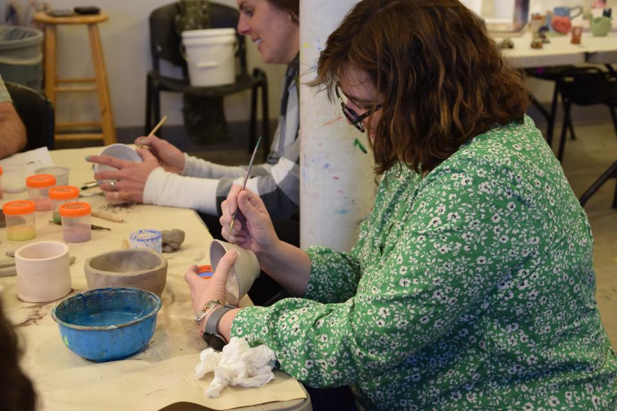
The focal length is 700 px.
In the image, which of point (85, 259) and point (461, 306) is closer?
point (461, 306)

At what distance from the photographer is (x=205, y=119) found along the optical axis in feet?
17.3

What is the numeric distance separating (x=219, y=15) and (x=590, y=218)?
282 centimetres

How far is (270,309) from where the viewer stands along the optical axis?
1.26 metres

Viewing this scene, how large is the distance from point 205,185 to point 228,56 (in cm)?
295

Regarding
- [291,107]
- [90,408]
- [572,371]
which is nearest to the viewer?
[90,408]

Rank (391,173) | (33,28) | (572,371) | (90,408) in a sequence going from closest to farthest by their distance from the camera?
(90,408) < (572,371) < (391,173) < (33,28)

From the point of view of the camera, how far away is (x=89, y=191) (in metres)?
2.10

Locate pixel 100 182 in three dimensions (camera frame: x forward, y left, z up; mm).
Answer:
(2029, 601, 68)

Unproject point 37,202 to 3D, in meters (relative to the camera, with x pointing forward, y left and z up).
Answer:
(1.89, 0.73, 0.01)

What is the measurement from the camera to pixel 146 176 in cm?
199

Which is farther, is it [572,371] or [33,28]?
[33,28]

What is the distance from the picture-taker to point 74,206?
5.54ft

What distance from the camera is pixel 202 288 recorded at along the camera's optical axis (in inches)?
53.6

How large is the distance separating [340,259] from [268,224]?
0.24m

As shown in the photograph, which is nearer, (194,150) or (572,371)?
(572,371)

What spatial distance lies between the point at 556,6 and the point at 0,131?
3.83 metres

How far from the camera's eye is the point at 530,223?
3.81ft

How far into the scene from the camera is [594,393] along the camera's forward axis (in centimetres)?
128

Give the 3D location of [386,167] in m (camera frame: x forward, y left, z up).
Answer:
(1.44, -0.16, 0.08)

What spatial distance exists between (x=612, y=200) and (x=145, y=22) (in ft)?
11.2

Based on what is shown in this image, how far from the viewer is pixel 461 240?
112 cm

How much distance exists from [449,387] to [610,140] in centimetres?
504
